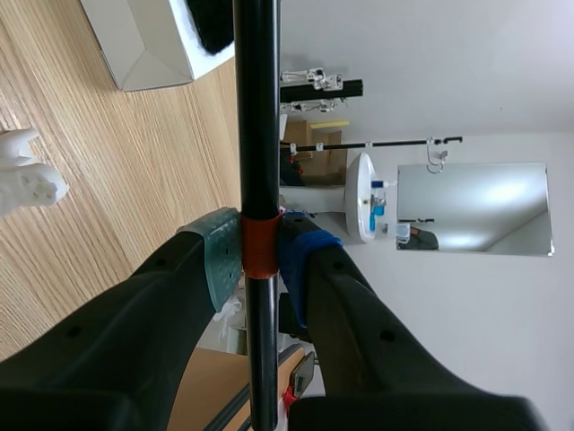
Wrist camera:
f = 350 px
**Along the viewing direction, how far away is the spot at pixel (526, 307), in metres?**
2.06

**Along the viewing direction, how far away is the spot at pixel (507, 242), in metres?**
2.17

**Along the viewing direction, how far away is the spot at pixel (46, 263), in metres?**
0.25

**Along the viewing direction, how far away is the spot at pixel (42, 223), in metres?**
0.25

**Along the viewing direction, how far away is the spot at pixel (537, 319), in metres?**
2.03

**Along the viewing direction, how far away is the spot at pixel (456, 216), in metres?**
2.29

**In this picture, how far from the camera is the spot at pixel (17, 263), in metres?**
0.23

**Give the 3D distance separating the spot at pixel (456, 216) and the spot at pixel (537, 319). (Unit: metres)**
0.75

